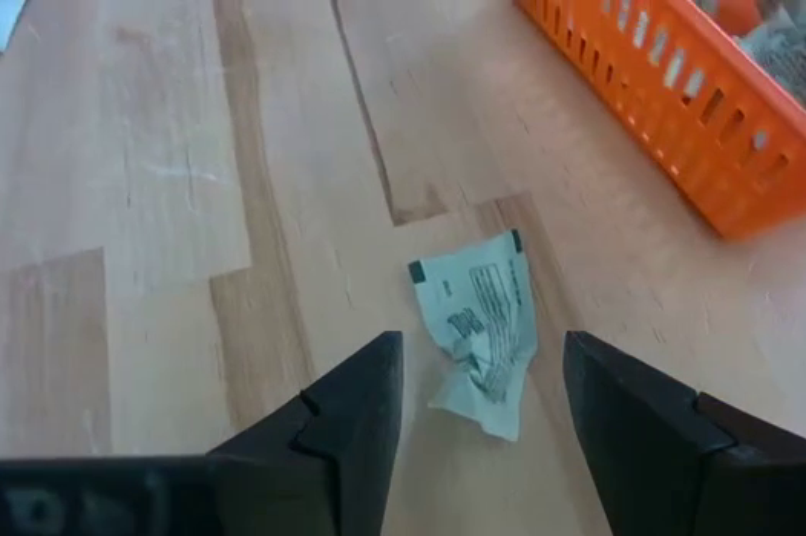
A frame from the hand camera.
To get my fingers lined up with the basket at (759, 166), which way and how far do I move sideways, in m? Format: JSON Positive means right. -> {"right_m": 0.062}
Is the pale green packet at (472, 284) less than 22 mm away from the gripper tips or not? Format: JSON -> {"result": false}
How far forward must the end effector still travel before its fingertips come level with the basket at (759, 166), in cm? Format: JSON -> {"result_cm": 2.2}
